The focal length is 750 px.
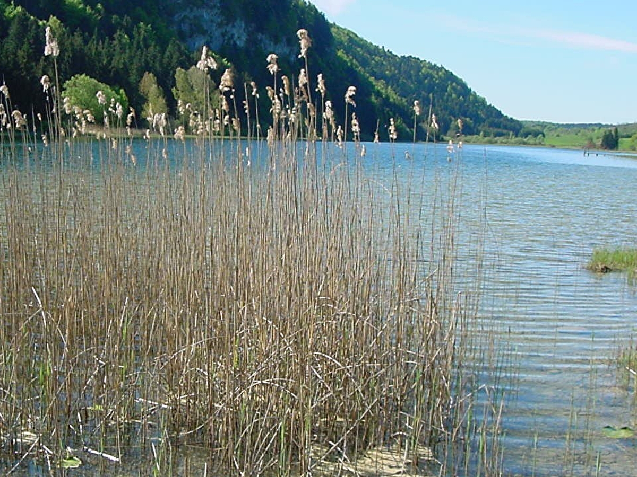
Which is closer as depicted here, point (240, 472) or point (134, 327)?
point (240, 472)

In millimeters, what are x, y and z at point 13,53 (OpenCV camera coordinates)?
(-12773, -7752, 30715)

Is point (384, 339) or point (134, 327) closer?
point (384, 339)

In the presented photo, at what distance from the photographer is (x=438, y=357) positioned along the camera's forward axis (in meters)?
5.06

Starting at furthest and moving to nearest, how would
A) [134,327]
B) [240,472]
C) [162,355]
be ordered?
[134,327] > [162,355] > [240,472]

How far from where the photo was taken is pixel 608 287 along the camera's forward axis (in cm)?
1118

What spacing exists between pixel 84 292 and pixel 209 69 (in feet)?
6.00

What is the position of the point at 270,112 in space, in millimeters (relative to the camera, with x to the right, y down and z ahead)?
(-365, -960, 5642)

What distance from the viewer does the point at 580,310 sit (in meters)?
9.58

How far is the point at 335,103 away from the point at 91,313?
61.9 m

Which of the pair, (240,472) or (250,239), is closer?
(240,472)

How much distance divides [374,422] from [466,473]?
24.9 inches

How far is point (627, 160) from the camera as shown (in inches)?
2807

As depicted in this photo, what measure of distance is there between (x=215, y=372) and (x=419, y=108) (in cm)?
244

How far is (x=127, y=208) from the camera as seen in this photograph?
6.10 m

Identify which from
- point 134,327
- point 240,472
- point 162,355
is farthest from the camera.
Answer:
point 134,327

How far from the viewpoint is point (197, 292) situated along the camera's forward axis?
483 cm

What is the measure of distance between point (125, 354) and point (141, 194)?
201cm

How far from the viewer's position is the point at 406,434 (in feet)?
15.2

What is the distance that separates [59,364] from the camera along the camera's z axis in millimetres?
4564

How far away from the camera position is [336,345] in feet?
15.6

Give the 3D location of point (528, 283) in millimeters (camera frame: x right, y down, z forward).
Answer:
(3072, 657, 11064)

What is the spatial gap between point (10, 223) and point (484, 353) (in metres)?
4.32
